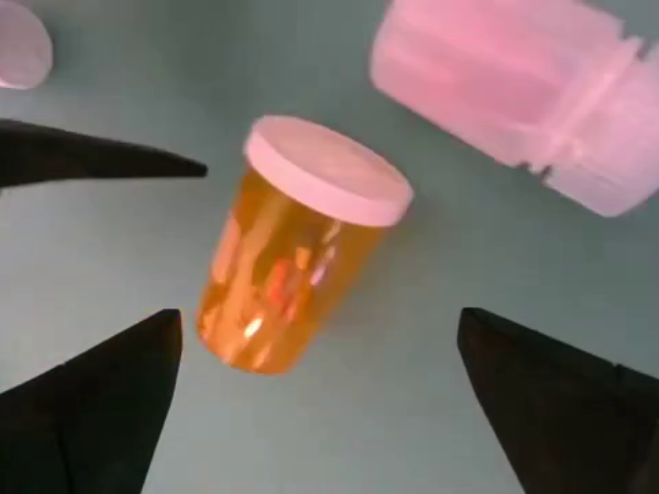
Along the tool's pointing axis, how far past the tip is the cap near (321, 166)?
1.3 cm more.
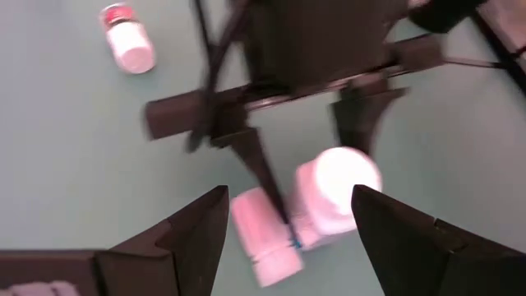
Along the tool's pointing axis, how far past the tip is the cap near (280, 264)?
3.9 cm more.
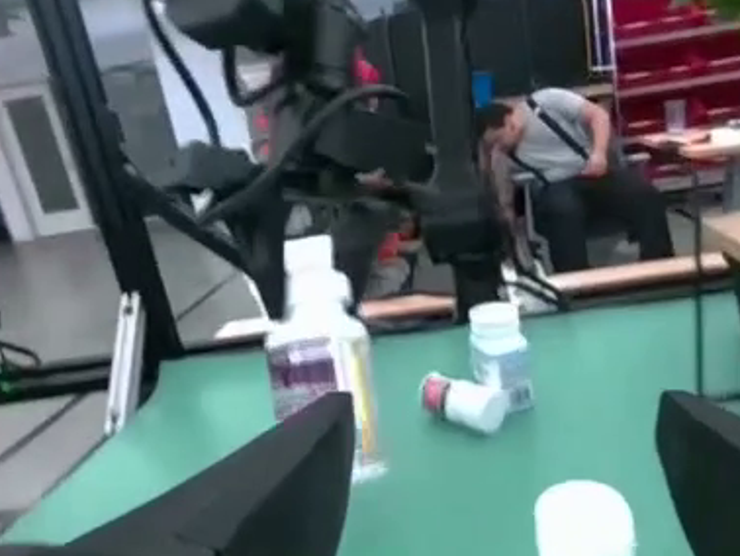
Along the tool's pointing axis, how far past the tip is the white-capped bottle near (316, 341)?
23.2 cm more.
